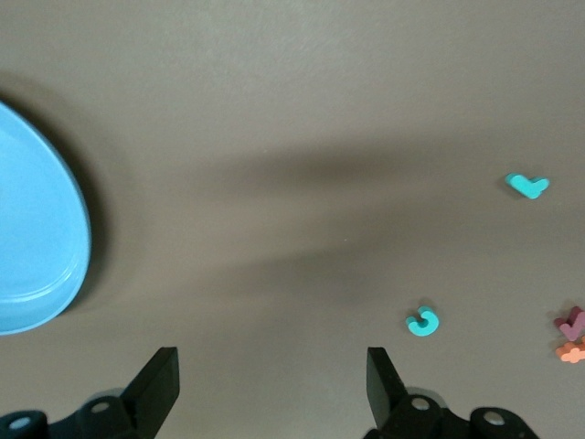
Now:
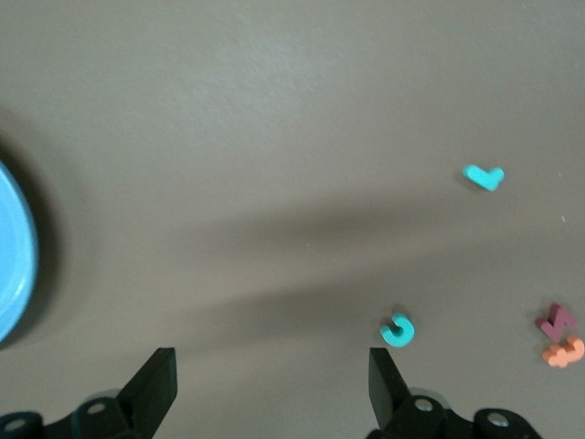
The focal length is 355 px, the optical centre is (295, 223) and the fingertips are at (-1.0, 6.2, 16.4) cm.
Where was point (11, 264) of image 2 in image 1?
[65, 243]
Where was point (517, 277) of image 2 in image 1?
[544, 280]
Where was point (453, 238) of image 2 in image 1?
[488, 241]
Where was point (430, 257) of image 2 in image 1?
[463, 257]
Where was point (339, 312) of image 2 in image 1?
[369, 301]
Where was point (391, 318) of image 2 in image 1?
[417, 310]
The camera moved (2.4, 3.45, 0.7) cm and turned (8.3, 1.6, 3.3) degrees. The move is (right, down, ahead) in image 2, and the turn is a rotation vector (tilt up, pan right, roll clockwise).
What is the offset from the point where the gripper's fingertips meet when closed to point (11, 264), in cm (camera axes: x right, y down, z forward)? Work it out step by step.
Same point in image 1: (65, 243)
Lens distortion: small
Without the rotation = (65, 243) rotated by (-8.3, -1.6, -3.3) degrees = (48, 310)
Parallax in y = 310 − 264 = 46 px
Pixels from centre = 310 − 223 = 87 px
Depth = (focal length × move down − pixels from centre × move ahead) / parallax = (355 × 3.45 − 87 × 0.7) / 46 = (1224.75 − 60.9) / 46 = 1163.85 / 46 = 25.3 cm
Right of the camera ≈ -20.5 cm
Down from the camera ≈ 3.0 cm
From the fingertips = (right, down, depth) − fingertips = (-20.5, 3.0, 25.3) − (-1.0, 6.2, 16.4) = (-19.5, -3.2, 8.9) cm
Between the fingers? no
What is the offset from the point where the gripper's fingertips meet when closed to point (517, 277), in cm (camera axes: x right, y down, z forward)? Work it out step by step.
Same point in image 1: (544, 280)
Lens distortion: small
Without the rotation = (544, 280) rotated by (-8.3, -1.6, -3.3) degrees = (541, 318)
Parallax in y = 318 − 277 = 41 px
Pixels from centre = 318 − 223 = 95 px
Depth = (focal length × move down − pixels from centre × move ahead) / parallax = (355 × 3.45 − 95 × 0.7) / 41 = (1224.75 − 66.5) / 41 = 1158.25 / 41 = 28.2 cm
Right of the camera ≈ 17.8 cm
Down from the camera ≈ 4.3 cm
From the fingertips = (right, down, depth) − fingertips = (17.8, 4.3, 28.2) − (-1.0, 6.2, 16.4) = (18.8, -1.9, 11.8) cm
Between the fingers? no
